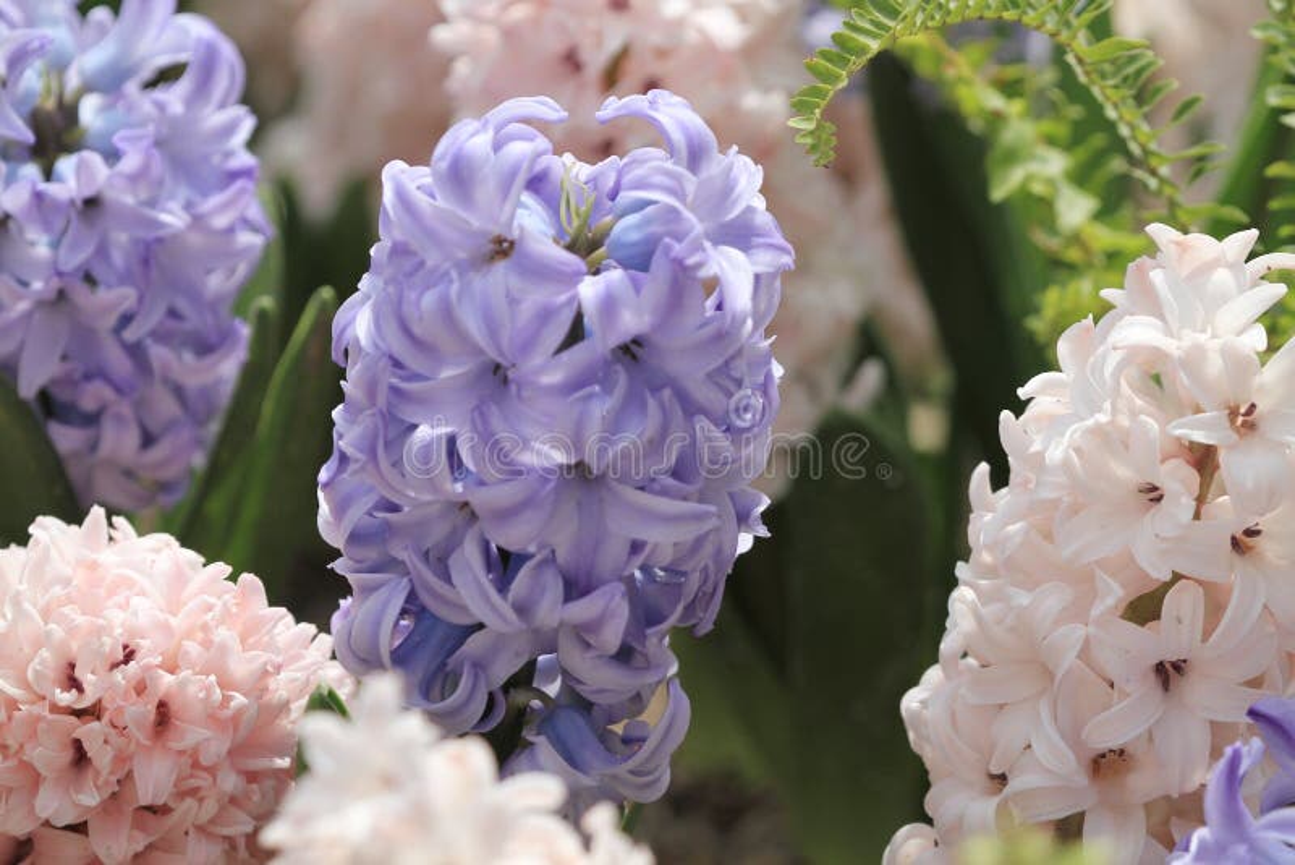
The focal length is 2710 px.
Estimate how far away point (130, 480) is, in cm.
55.8
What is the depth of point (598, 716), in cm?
45.1
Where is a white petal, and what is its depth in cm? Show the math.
Pixel: (1125, 720)
Endpoints: (1085, 742), (1163, 695)
Size in pixels = √((1163 − 1085)² + (742 − 695)²) = 91 px
Real size ≈ 1.4 cm
Depth = focal length × real size / size in pixels = 2710 × 1.4 / 91 = 41.7 cm
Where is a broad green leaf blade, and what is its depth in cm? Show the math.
Pixel: (959, 250)
Endpoints: (897, 62), (1001, 460)
Size in pixels = √((1001 − 897)² + (460 − 62)²) = 411 px
Real size ≈ 10.6 cm
Depth = focal length × real size / size in pixels = 2710 × 10.6 / 411 = 69.9 cm
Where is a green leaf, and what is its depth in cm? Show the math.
Pixel: (288, 454)
Endpoints: (266, 583), (324, 289)
Size in pixels = √((324 − 266)² + (583 − 289)²) = 300 px
Real size ≈ 6.3 cm
Depth = focal length × real size / size in pixels = 2710 × 6.3 / 300 = 56.9 cm
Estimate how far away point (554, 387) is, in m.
0.421
